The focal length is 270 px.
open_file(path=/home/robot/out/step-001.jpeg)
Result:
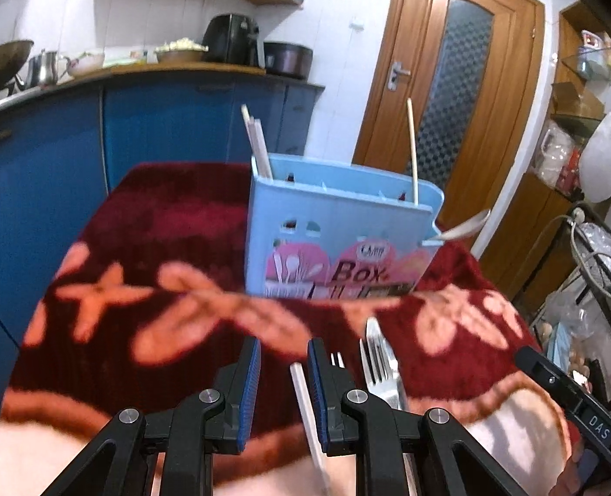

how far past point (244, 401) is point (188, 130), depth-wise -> About 0.583 metres.
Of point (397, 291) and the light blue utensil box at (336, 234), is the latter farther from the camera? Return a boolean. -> false
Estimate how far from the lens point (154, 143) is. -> 0.564 metres or so.
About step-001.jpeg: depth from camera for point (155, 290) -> Somewhere near 0.203 metres.
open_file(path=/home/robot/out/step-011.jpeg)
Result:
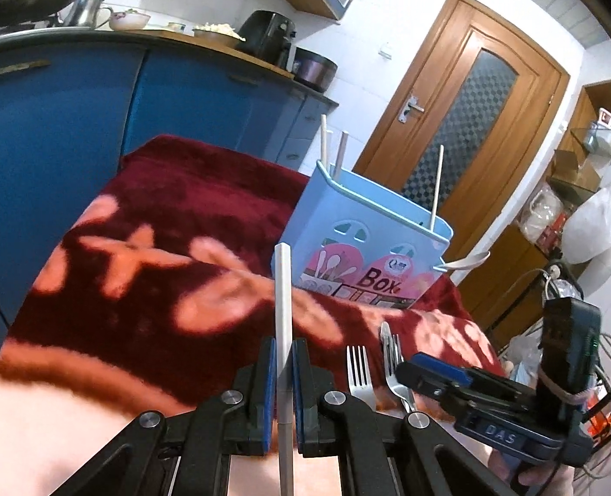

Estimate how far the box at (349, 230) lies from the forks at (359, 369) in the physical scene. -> Somewhere around 0.115 metres.
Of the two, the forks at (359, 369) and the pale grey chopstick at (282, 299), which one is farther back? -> The forks, I'd say.
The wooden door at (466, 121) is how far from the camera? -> About 1.185 metres.
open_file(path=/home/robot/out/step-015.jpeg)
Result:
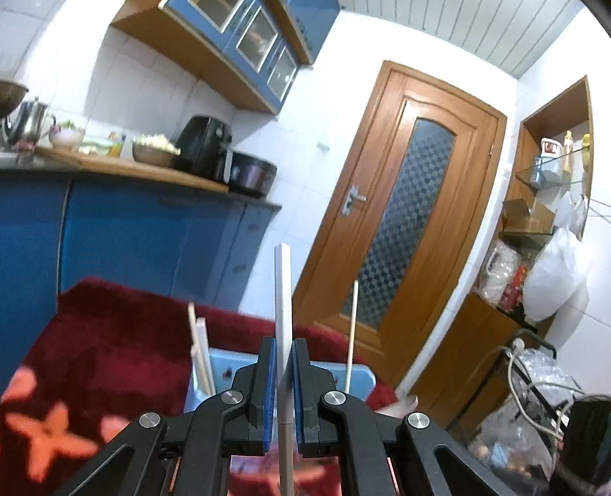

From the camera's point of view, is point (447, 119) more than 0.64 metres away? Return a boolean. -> true
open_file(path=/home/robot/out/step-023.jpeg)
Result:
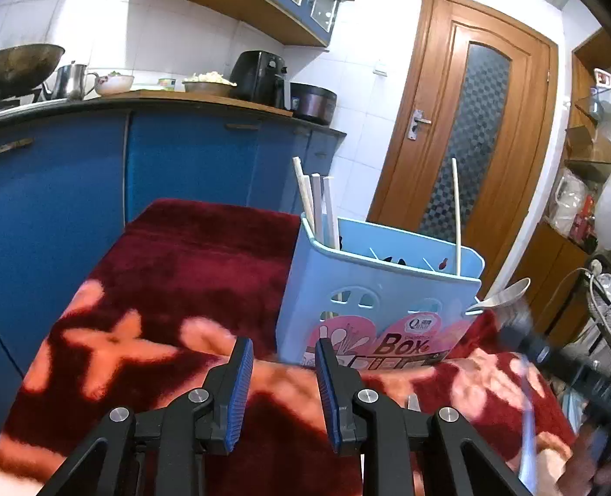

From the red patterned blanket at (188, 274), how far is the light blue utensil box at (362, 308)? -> That's roughly 0.186 metres.
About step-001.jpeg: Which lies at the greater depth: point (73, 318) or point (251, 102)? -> Point (251, 102) is farther.
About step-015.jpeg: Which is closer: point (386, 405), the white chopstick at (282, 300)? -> The white chopstick at (282, 300).
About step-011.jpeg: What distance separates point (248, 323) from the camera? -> Roughly 0.188 metres.
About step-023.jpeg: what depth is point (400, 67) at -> Around 1.179 metres.
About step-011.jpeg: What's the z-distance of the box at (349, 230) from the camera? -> Roughly 0.223 metres.
